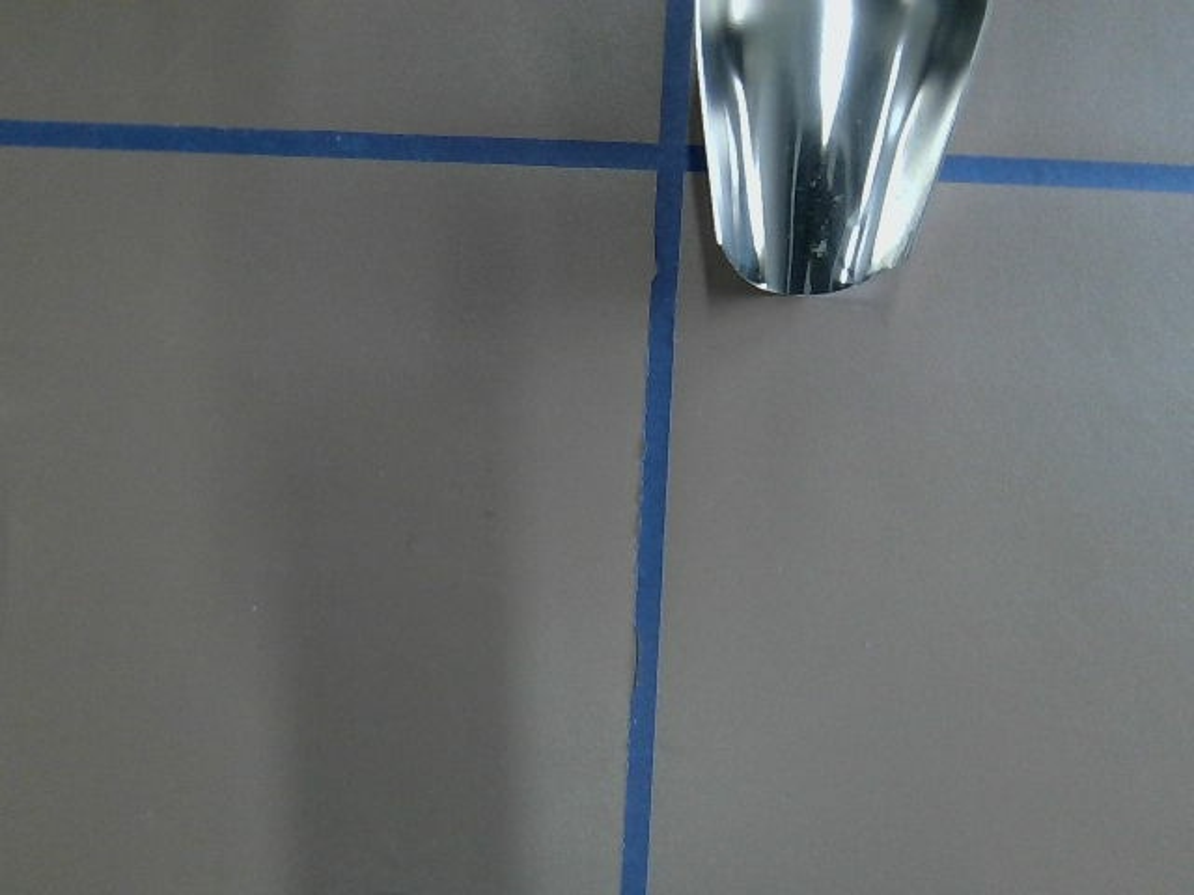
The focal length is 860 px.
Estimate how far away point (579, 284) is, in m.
0.329
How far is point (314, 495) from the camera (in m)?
0.334
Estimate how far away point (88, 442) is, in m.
0.335
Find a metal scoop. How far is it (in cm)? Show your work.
Pixel: (823, 168)
Edge pixels: (706, 147), (944, 147)
Size in the image = 944 - 706 = 238 px
True size: about 8.2 cm
Depth = focal length * true size / size in the image = 860 * 8.2 / 238 = 29.6 cm
